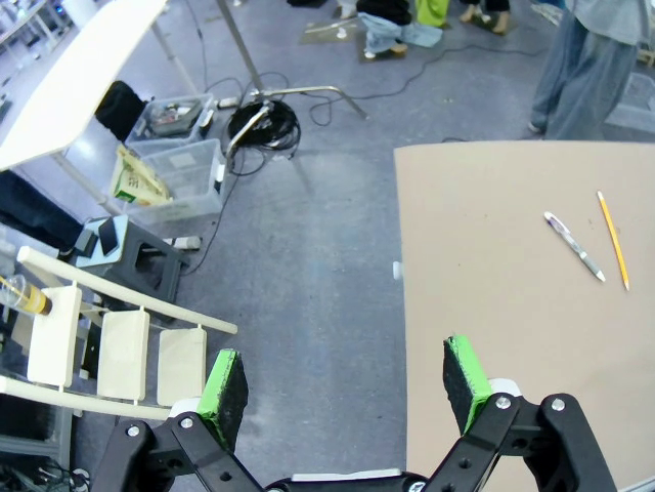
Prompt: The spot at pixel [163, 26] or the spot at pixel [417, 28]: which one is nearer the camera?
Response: the spot at pixel [417, 28]

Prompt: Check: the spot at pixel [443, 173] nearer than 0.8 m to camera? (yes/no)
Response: yes

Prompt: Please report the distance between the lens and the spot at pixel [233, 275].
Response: 1.64 m

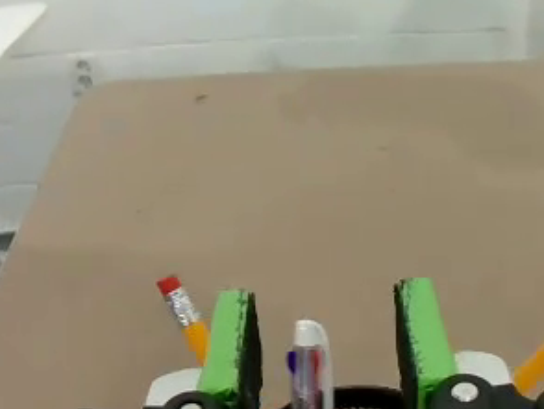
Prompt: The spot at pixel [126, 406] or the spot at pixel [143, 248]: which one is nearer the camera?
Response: the spot at pixel [126, 406]

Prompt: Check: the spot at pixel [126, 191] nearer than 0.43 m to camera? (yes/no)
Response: no

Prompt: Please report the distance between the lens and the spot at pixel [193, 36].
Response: 1.69 m

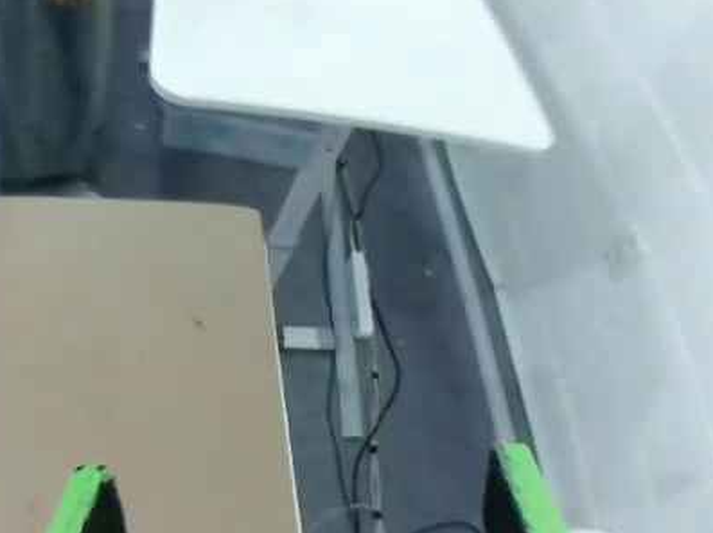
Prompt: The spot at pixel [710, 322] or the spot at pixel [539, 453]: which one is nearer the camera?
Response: the spot at pixel [710, 322]

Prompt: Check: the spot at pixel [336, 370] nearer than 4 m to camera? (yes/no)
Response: yes

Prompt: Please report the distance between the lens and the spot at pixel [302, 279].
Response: 1.80 m

